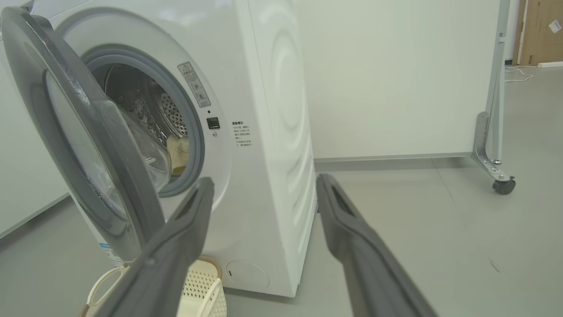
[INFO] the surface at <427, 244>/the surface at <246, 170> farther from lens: the surface at <427, 244>
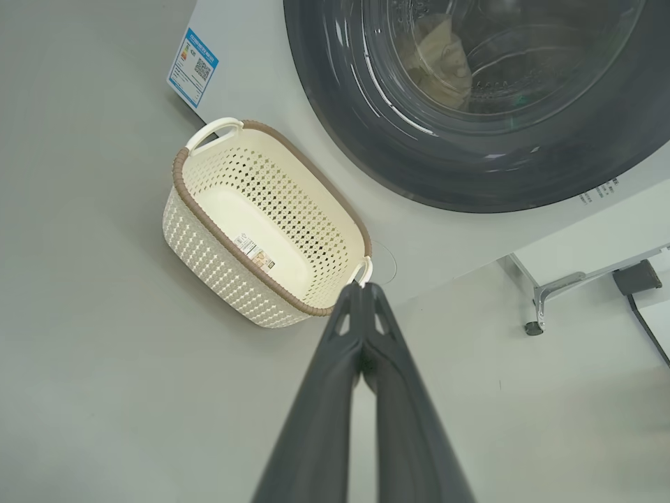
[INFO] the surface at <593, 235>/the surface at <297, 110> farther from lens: the surface at <593, 235>
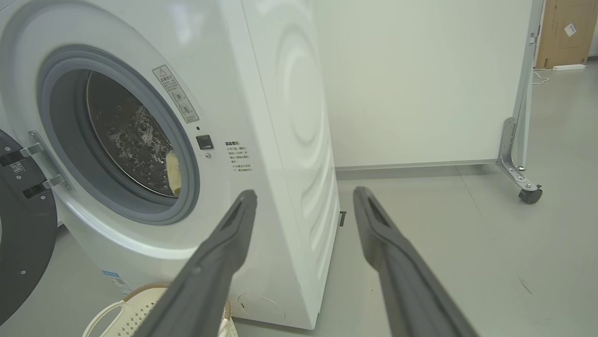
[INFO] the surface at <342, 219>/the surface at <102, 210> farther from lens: the surface at <342, 219>
